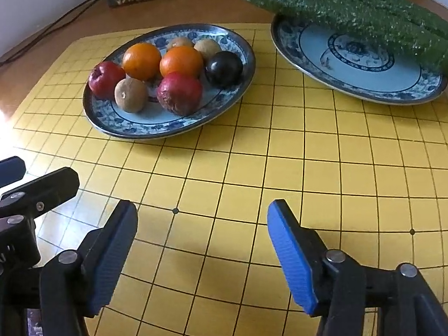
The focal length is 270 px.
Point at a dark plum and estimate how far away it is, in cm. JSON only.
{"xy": [224, 67], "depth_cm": 18.5}
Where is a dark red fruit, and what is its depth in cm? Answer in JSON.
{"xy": [180, 93], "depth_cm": 17.1}
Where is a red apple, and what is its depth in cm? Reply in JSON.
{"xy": [105, 79], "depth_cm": 19.5}
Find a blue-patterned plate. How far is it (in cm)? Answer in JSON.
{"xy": [134, 127], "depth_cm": 18.9}
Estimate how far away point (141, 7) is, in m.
0.373
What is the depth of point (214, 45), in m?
0.209
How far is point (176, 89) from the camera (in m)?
0.171
